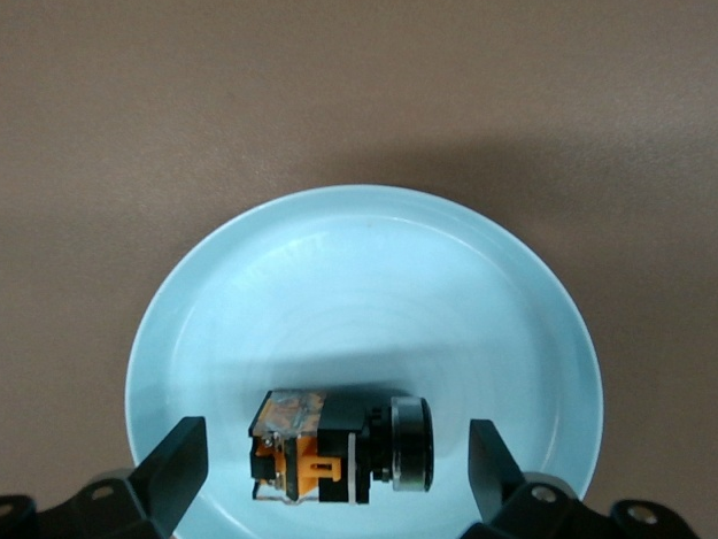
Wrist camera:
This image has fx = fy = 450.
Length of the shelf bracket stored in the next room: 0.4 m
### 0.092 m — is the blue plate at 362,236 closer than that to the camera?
No

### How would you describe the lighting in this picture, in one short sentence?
The lighting is rather dim, with soft shadows.

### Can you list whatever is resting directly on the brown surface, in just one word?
Plate

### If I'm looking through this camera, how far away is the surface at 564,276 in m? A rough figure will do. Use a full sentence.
The scene depth at the surface at 564,276 is 0.18 m.

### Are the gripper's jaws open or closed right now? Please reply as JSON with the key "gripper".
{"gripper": "open"}

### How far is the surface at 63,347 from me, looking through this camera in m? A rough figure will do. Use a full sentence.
In this image, the depth of the surface at 63,347 is roughly 0.19 m.

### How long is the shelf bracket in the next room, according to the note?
It's 0.4 m long.

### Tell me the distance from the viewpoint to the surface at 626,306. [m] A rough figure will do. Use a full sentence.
The surface at 626,306 has a depth from the camera of 0.18 m.

